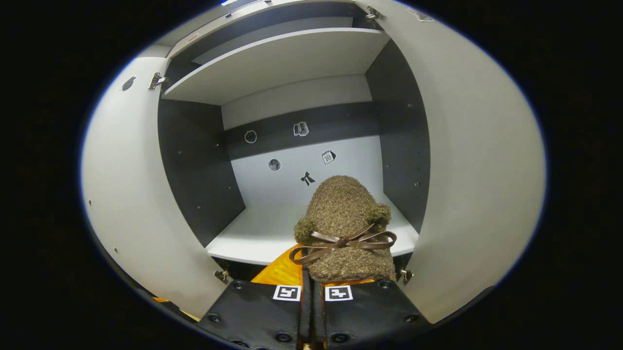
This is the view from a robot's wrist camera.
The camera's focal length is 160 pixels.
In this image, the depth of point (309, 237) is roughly 12.0 cm.
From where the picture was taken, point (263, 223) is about 39.2 cm away.
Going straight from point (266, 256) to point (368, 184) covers 37.8 cm.
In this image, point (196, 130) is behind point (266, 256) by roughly 6.8 cm.
